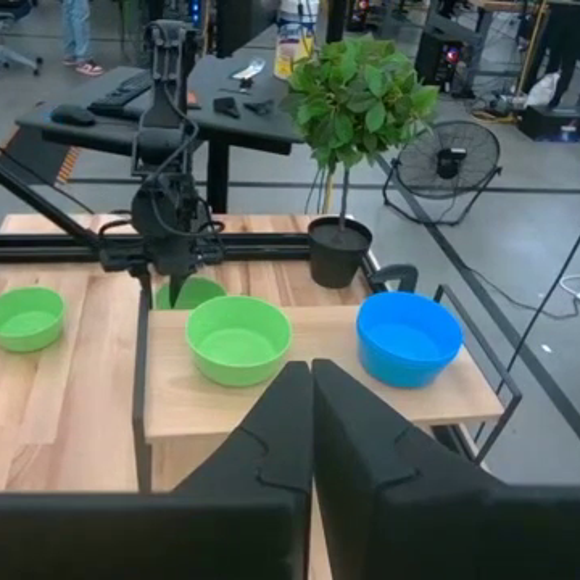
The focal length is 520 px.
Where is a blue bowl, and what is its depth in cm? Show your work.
Pixel: (411, 332)
Edges: (360, 339), (463, 339)
Apparent span = 463 − 360 = 103 px
Real span ≈ 11.4 cm
Depth = focal length × real span ÷ apparent span = 520 × 11.4 ÷ 103 = 57.6 cm
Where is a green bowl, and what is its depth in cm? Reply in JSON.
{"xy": [239, 327], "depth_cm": 63.1}
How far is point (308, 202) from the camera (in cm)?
296.8
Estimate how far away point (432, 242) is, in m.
2.75
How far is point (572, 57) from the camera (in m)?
4.14
